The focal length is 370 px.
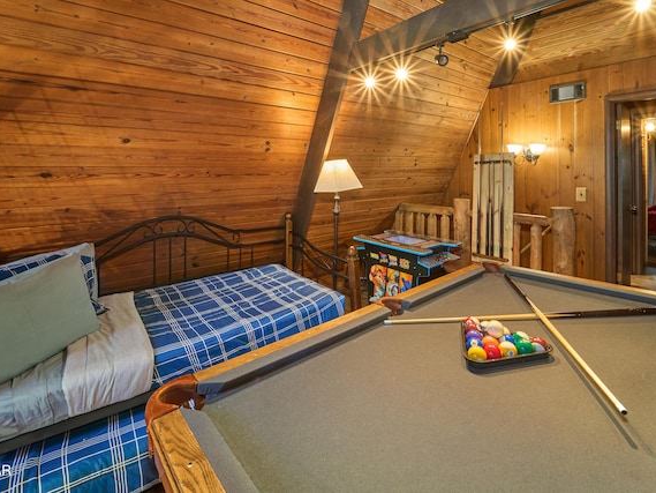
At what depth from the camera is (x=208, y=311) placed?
2197 millimetres

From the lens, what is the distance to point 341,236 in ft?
12.8

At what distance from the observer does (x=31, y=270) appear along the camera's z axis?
5.74 feet

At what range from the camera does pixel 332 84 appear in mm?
2609

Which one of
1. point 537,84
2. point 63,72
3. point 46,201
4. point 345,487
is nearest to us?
point 345,487

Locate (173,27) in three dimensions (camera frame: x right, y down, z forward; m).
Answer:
(-0.80, -1.13, 1.93)

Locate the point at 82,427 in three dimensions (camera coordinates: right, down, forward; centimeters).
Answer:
(-100, 73, 152)

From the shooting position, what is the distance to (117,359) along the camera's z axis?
62.6 inches

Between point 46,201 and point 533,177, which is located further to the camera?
point 533,177

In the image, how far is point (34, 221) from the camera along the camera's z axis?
226 centimetres

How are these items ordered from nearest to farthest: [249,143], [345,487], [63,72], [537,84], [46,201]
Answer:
[345,487]
[63,72]
[46,201]
[249,143]
[537,84]

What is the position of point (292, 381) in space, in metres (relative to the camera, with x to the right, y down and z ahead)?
(-0.10, 0.37, 1.03)

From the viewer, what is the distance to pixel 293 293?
2436 mm

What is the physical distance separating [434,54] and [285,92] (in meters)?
1.25

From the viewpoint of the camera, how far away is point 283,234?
348 centimetres

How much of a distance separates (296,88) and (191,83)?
2.35 feet

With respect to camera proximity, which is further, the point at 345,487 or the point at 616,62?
the point at 616,62

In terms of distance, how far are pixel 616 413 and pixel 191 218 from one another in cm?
268

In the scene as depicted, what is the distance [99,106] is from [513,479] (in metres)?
2.40

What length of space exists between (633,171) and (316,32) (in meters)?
3.52

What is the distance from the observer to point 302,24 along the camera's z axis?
89.4 inches

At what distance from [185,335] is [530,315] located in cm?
156

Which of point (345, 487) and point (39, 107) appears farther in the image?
point (39, 107)
